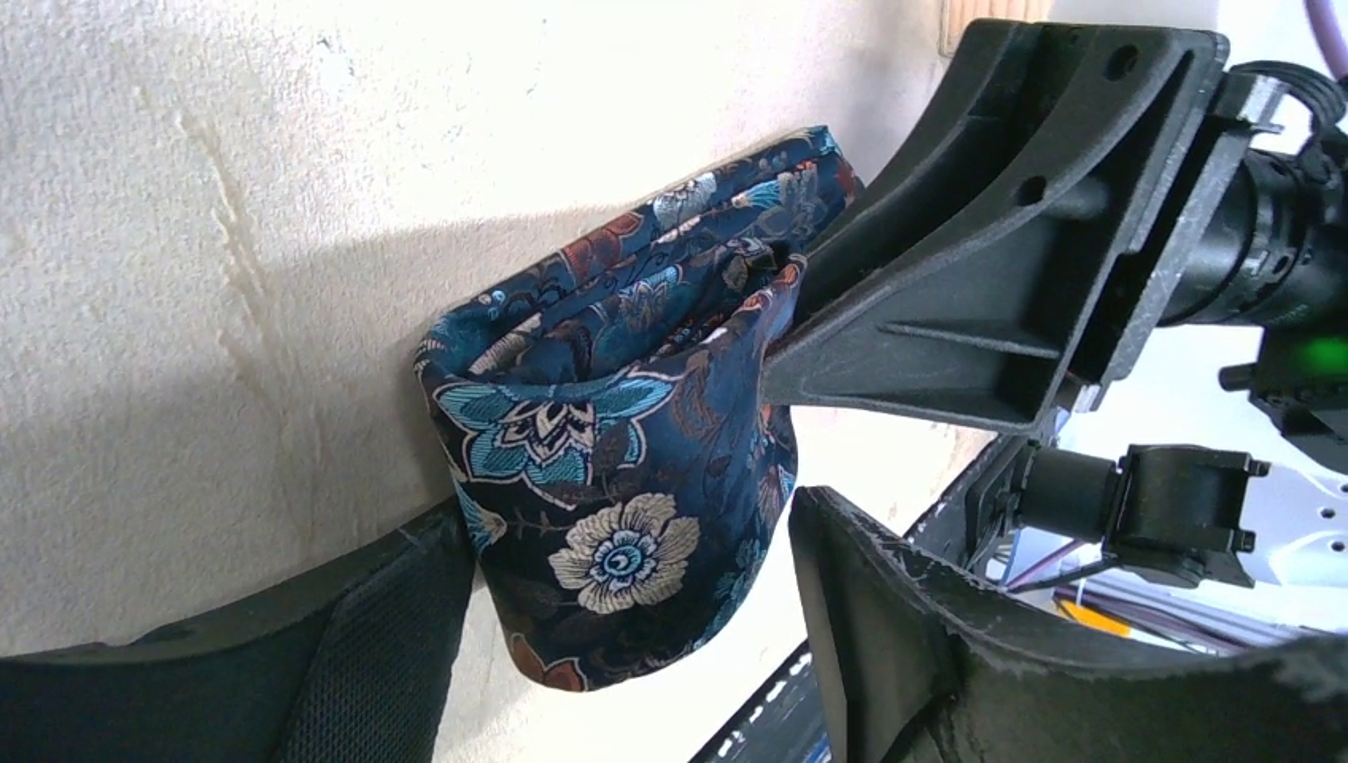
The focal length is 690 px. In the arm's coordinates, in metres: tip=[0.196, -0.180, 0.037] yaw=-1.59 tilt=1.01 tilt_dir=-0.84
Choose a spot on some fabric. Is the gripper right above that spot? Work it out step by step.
Fabric: pixel (620, 452)
Where the gripper would land: (648, 503)
Gap right in the image ~ -0.024 m
Gap up in the image ~ 0.021 m
Image right, in the arm's axes = (cos(yaw), sin(yaw)) = (cos(-1.59), sin(-1.59)) = (-0.019, -1.000)
Image up, in the arm's axes = (-sin(yaw), cos(yaw)) = (1.000, -0.019)
Move = gap right * image right + gap up * image up = -0.024 * (-0.019, -1.000) + 0.021 * (1.000, -0.019) = (0.021, 0.024) m
Target = tip + move = (0.196, -0.180) + (0.021, 0.024) = (0.217, -0.156) m
Distance to move = sqrt(0.021**2 + 0.024**2) = 0.032 m
Lined up (within 0.02 m)? 0.032 >= 0.02, so no
